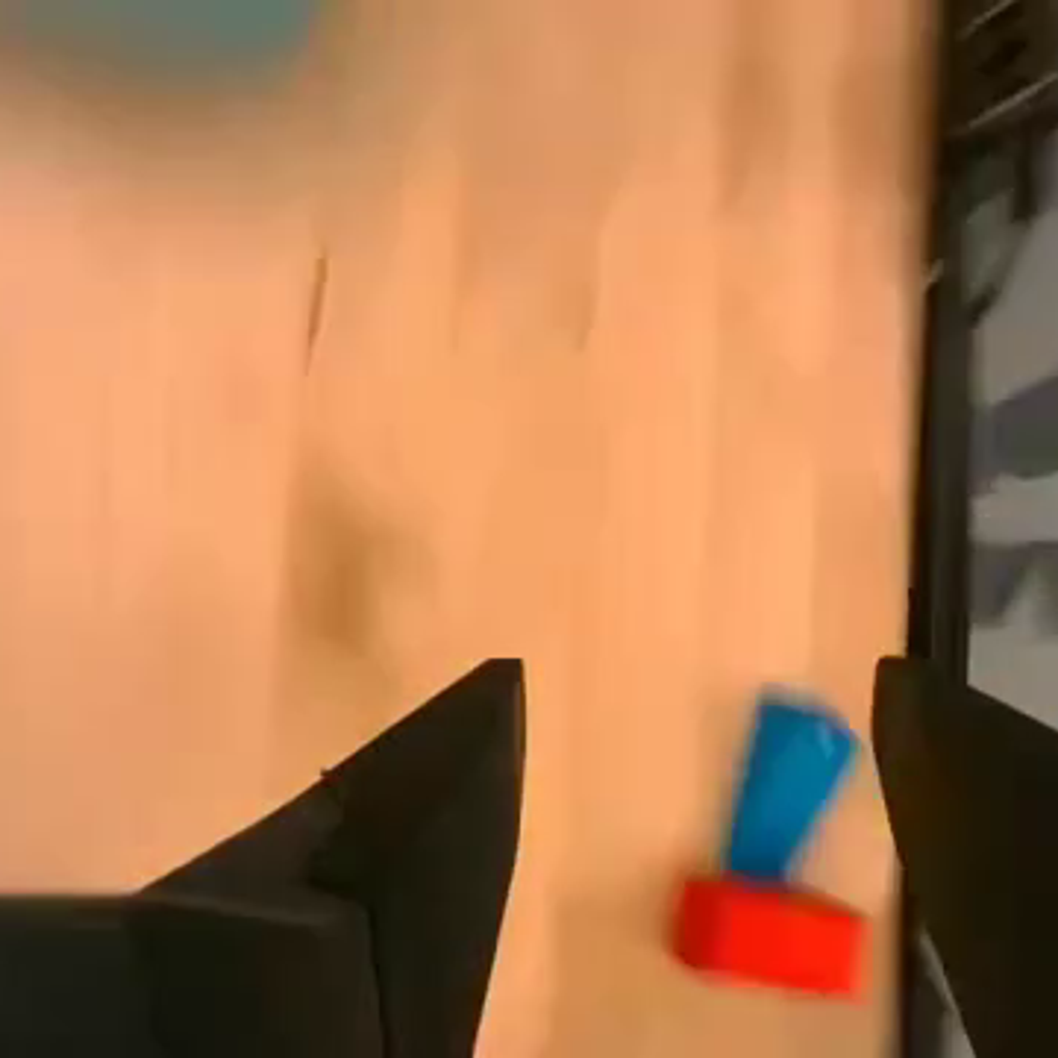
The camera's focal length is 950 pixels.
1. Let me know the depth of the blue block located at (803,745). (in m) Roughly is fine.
0.36 metres
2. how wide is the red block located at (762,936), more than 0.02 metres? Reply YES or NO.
YES
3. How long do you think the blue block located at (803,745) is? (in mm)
69 millimetres
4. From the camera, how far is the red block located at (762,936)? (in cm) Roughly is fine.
34 centimetres
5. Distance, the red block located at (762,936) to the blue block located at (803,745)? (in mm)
70 millimetres
